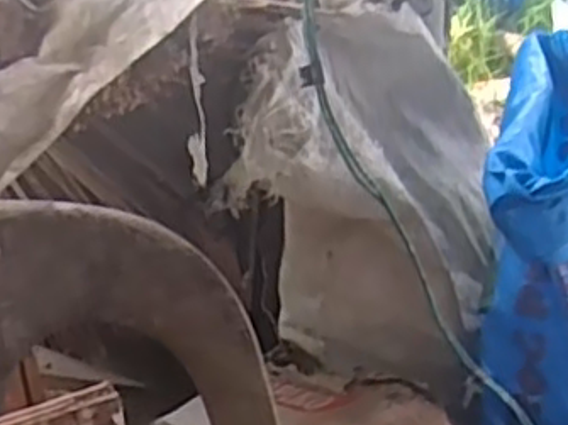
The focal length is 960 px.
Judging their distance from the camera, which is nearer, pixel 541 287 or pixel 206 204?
pixel 541 287

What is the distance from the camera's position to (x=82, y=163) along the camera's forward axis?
52.25 inches

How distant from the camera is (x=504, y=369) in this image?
3.503 feet

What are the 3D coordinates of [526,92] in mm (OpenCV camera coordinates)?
(296, -146, 1170)

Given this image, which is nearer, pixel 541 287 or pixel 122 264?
pixel 122 264

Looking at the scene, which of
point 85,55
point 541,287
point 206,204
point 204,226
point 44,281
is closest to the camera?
point 44,281

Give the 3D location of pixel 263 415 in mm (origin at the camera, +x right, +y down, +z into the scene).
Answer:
(-14, 136, 632)

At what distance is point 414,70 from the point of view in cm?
127.1

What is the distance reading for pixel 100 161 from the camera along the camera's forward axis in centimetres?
130.3

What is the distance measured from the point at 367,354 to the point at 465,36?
1.646 m

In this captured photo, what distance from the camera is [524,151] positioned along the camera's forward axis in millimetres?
1025

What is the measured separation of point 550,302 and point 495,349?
106mm

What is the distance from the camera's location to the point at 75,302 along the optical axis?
0.619m

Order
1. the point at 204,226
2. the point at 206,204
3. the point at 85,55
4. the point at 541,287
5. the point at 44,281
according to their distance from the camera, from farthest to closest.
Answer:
the point at 204,226 > the point at 206,204 > the point at 541,287 > the point at 85,55 > the point at 44,281

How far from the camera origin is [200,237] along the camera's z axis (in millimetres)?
1347

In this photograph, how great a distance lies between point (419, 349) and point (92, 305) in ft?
2.160

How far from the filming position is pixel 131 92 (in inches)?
34.71

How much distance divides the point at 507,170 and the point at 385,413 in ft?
0.949

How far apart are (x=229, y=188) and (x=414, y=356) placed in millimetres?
324

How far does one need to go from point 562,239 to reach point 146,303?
49.5 cm

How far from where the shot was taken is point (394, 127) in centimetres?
130.1

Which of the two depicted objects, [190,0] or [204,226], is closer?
[190,0]

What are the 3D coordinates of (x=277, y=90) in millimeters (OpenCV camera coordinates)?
(-7, -141, 1132)
